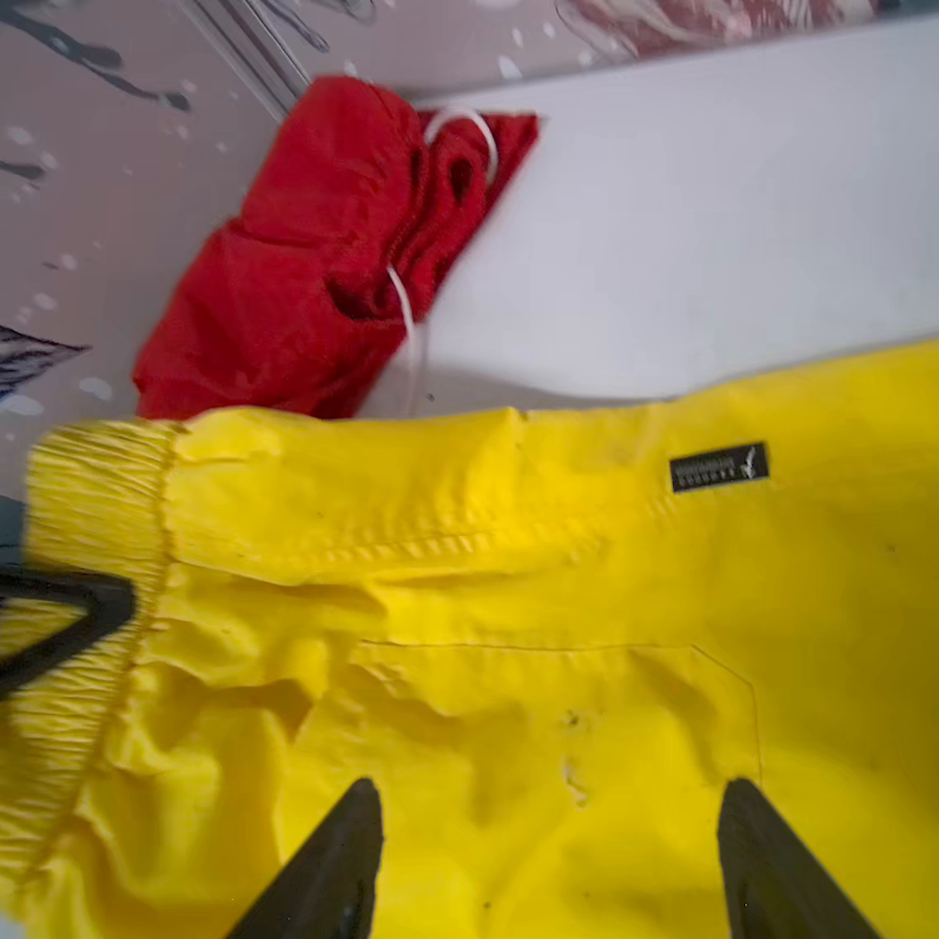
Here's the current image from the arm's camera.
- Is the red shorts at pixel (312, 267) within a 80cm straight-line reach from the fingertips of the gripper?
[a] No
[b] Yes
- b
- Taking the small black label as reference, does the red shorts at pixel (312, 267) lie to the right or left of it in the picture?
[a] left
[b] right
- a
- When the red shorts at pixel (312, 267) is moved to the small black label, is the motion up or down in the image?
[a] up
[b] down
- b
- Would the gripper's fingertips be short of the small black label after a 10cm push forward?
[a] Yes
[b] No
- a
